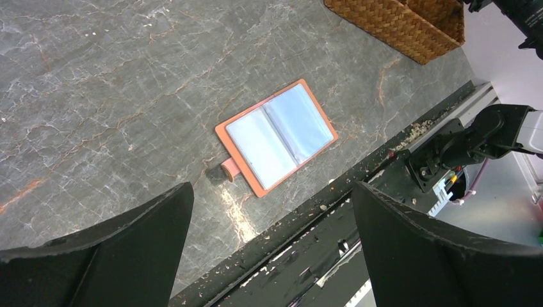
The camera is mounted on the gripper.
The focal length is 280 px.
Would you say the black rail at pixel <327, 234> is less than 5 in from the gripper's fingertips?
No.
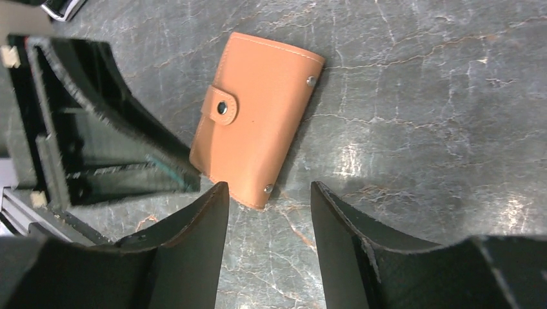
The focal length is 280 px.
Would you say the card holder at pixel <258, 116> is less than 1.2 in from the gripper's fingertips?
No.
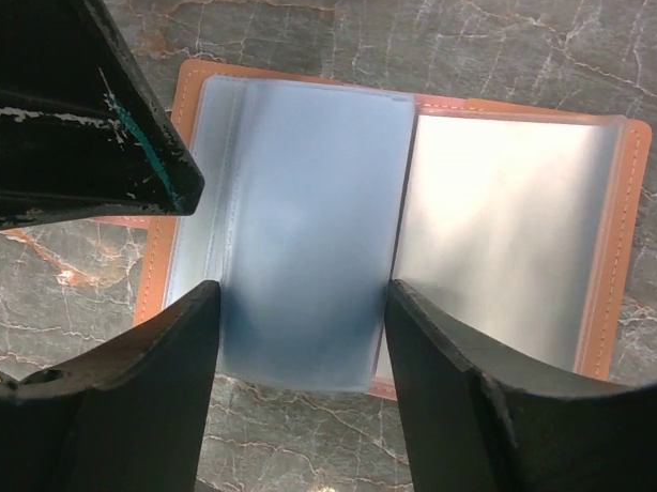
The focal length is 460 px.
Would you say the card holder at pixel <412, 225> is less than 0.7 in from the gripper's fingertips?
No.
